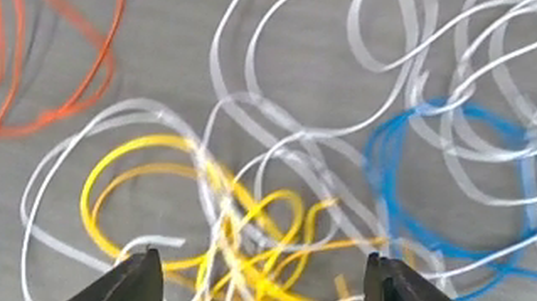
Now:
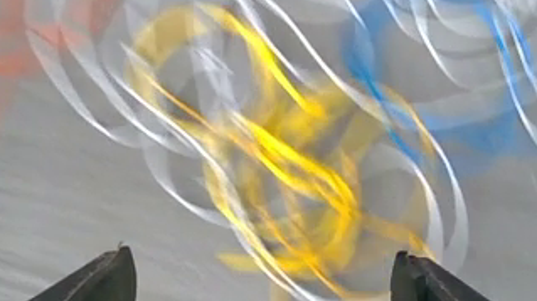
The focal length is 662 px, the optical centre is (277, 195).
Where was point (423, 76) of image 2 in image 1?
[444, 193]
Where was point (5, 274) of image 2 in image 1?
out of view
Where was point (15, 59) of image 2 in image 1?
[9, 124]
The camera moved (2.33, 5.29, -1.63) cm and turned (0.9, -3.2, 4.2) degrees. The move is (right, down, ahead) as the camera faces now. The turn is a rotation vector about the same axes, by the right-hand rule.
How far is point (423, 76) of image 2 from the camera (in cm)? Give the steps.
In image 1: (444, 193)
Lens distortion: small
Corrected for the turn = (444, 193) rotated by (-0.9, 3.2, -4.2) degrees = (484, 190)
Disparity in y = 190 - 76 = 114 px
Pixels from centre = 190 - 195 = -5 px
Depth = (focal length · move down - pixels from centre · move ahead) / disparity = (662 · 5.29 - (-5) · (-1.63)) / 114 = (3501.98 - 8.15) / 114 = 3493.83 / 114 = 30.6 cm
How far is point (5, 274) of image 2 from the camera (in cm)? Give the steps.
In image 1: out of view, so can't triangulate
Depth by eye ≈ 35.9 cm
